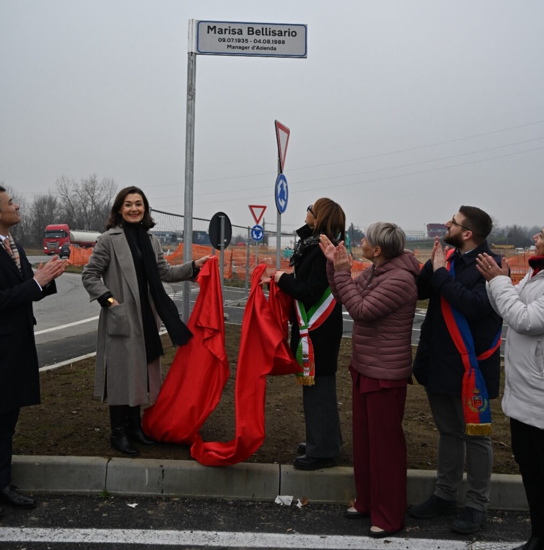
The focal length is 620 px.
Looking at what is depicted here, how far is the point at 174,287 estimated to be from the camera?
1320 centimetres

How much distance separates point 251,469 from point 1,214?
2.37 meters

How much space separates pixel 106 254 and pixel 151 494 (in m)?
1.77

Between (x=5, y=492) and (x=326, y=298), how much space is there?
95.8 inches

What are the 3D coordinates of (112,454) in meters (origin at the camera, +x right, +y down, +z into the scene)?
(-1.16, 1.31, 4.55)

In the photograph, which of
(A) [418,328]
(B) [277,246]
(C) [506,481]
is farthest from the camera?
(A) [418,328]

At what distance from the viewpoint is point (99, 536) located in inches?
141

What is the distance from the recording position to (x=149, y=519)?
3.85 m

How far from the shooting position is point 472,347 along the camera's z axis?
12.0 ft

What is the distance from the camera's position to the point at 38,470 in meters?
4.25

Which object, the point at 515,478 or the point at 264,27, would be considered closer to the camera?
the point at 515,478

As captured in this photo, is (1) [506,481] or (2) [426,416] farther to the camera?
(2) [426,416]

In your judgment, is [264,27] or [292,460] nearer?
[292,460]

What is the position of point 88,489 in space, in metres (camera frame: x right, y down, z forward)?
(-1.25, 1.46, 4.24)

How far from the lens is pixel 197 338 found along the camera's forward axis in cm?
474

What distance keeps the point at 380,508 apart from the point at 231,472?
107 cm

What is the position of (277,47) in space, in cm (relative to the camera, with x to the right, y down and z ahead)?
(5, -221, 604)

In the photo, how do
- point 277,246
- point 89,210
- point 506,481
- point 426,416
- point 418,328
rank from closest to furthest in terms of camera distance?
point 506,481 → point 426,416 → point 277,246 → point 418,328 → point 89,210

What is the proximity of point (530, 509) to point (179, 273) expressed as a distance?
121 inches

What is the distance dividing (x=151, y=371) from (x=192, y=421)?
516mm

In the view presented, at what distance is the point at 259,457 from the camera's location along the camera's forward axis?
15.2 ft

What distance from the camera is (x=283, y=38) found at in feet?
19.7

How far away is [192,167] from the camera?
20.9 ft
